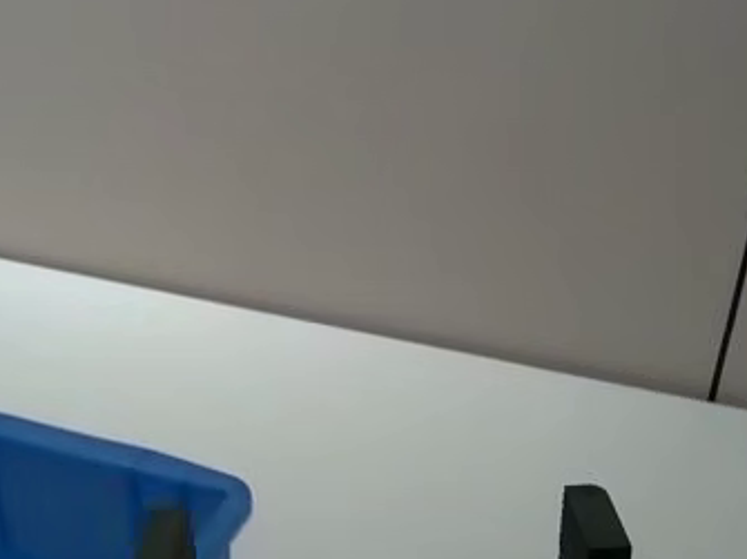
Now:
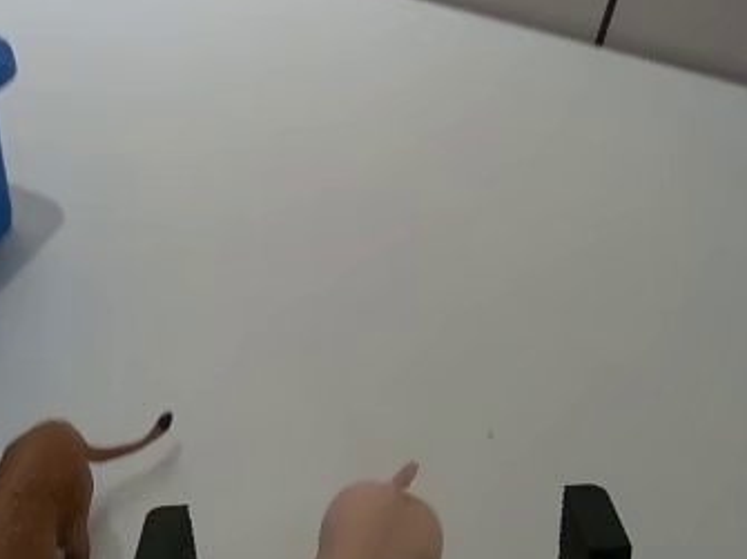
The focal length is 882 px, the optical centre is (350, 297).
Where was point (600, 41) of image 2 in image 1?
[712, 397]
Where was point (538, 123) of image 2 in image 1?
[678, 488]
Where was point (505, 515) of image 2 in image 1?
out of view
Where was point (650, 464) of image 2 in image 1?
out of view
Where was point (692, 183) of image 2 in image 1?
out of view
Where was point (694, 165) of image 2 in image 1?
out of view
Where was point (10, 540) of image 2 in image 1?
out of view
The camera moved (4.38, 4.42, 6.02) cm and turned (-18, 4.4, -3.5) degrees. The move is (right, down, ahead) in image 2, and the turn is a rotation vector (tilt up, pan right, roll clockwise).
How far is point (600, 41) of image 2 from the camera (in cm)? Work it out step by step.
Same point in image 1: (712, 397)
Lens distortion: small
With the camera's turn undone = (712, 397) rotated by (18, -4.4, 3.5) degrees = (640, 138)
Disparity in y = 138 - 41 = 97 px
Pixels from centre = 138 - 297 = -159 px
Depth = (focal length * move down - pixels from centre * move ahead) / disparity = (882 * 4.42 - (-159) * 6.02) / 97 = (3898.44 - (-957.18)) / 97 = 4855.62 / 97 = 50.1 cm
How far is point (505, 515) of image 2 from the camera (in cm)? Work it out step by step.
Same point in image 1: out of view, so can't triangulate
Depth by eye: about 26.5 cm
